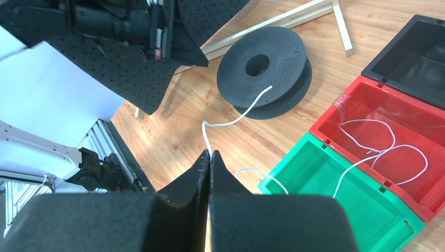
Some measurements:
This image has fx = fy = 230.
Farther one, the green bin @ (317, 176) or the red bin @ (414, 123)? green bin
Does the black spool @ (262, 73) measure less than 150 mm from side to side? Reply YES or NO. NO.
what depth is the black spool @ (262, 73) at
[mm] 465
